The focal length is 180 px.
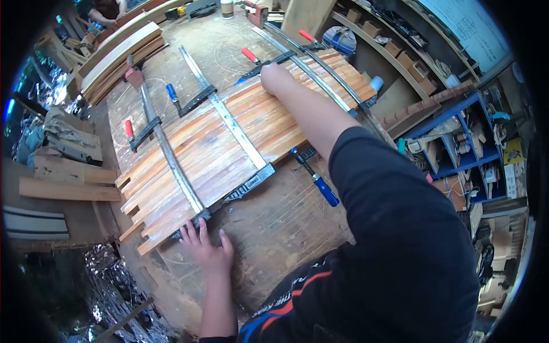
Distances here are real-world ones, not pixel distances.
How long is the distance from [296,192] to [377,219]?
1.219ft

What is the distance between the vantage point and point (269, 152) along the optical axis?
46.1 cm

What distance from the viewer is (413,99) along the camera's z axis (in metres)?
1.059

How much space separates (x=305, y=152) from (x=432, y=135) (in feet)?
4.380

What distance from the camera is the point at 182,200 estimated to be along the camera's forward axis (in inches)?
16.48

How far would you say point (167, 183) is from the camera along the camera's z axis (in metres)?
0.423

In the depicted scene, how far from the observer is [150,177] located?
0.421 metres

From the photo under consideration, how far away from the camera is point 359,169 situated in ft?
0.711

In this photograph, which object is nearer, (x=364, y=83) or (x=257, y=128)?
(x=257, y=128)

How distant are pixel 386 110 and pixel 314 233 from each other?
1.412 m

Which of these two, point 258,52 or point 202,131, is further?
point 258,52

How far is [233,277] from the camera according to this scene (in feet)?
1.553

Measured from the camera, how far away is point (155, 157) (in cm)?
43.5

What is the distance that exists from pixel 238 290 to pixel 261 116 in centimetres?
53.1

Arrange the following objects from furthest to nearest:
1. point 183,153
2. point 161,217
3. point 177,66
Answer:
1. point 177,66
2. point 183,153
3. point 161,217

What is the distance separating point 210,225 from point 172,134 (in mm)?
296

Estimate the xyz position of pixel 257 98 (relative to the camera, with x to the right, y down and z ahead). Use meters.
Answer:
(-0.040, -0.236, 0.493)

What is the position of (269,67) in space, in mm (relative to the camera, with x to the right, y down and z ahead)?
(-3, -300, 417)

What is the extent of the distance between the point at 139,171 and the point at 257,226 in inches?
15.70

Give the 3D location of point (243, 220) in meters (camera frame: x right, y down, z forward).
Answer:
(-0.080, 0.129, 0.509)

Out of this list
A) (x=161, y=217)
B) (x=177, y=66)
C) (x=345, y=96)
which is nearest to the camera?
(x=161, y=217)

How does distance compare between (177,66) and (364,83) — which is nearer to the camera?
(364,83)

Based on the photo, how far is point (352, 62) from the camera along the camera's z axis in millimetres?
1564
